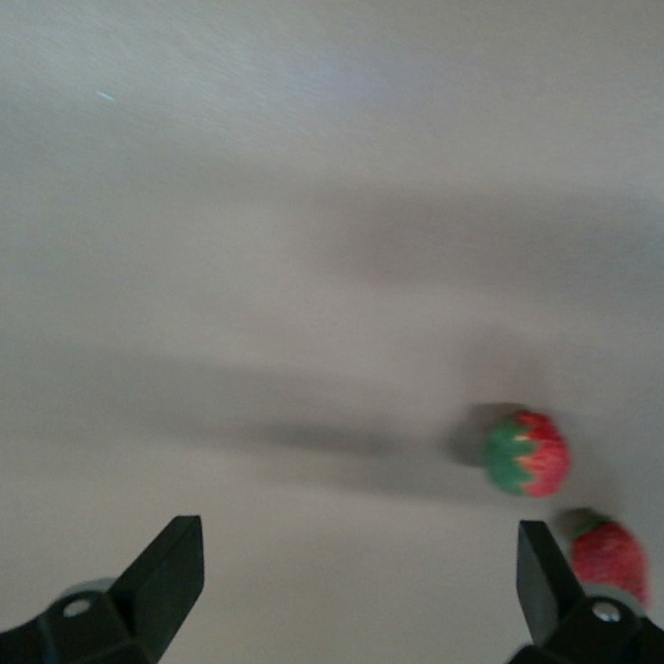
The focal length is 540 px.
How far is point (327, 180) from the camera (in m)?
0.180
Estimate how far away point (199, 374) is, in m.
0.203
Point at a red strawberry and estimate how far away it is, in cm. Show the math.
Pixel: (607, 554)
Opposite edges: (606, 584), (627, 530)
Size in the image = √((627 - 606)² + (584 - 530)²) = 58 px
Actual size ≈ 2.3 cm
Distance from the camera = focal length · actual size / size in the image = 540 · 2.3 / 58 = 21.4 cm
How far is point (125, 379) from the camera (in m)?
0.204
